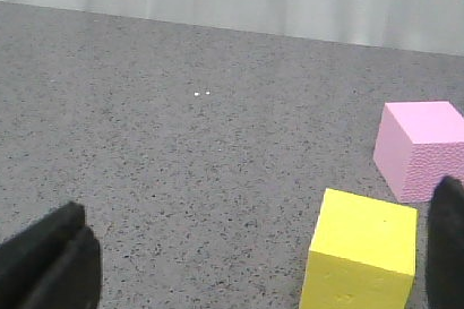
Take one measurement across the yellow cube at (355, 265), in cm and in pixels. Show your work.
Physical size ≈ 5.8 cm
Edges: (309, 254), (412, 279)
Size in pixels = √((412 - 309)² + (279 - 254)²) = 106 px
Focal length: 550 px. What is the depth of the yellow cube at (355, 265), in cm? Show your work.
Distance = focal length · physical size / size in pixels = 550 · 5.8 / 106 = 30.1 cm
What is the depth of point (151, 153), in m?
0.485
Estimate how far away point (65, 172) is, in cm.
45.3
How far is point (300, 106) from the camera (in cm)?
57.7
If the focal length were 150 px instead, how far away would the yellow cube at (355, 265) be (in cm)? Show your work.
Distance = focal length · physical size / size in pixels = 150 · 5.8 / 106 = 8.2 cm
